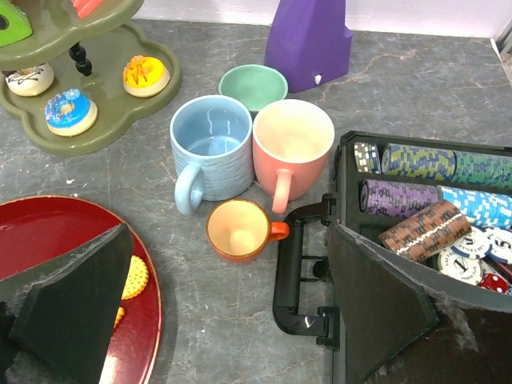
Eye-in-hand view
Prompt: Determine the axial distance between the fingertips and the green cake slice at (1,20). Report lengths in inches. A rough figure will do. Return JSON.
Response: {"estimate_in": 12}

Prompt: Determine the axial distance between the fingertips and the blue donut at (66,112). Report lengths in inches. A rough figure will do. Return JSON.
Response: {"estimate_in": 12}

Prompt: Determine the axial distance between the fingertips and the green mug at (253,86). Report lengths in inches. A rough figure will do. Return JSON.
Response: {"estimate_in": 13}

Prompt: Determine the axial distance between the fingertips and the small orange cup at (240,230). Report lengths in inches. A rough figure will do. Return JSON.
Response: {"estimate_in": 4}

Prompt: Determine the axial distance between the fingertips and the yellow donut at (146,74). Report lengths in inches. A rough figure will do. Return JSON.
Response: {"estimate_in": 14}

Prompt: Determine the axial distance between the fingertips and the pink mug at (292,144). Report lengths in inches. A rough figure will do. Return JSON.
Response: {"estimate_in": 8}

